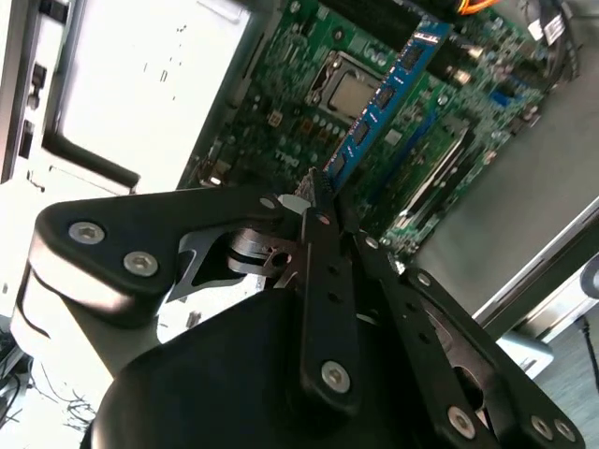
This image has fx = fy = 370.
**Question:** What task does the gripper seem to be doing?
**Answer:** It seems to be fitting or removing a memory module in a computer.

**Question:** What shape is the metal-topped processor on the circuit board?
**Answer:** Roughly square

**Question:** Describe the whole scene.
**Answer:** A black gripper with bolted metal linkages reaches over an open computer case, with a blue memory stick at its fingertips. Below it is a green circuit board with a processor and various slots. Bright, washed-out surfaces fill the left side, and some cables are visible around the edges.

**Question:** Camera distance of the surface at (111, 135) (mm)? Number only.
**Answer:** 221

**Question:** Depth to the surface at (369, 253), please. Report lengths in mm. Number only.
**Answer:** 124

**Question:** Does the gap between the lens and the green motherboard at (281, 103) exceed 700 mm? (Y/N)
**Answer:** N.

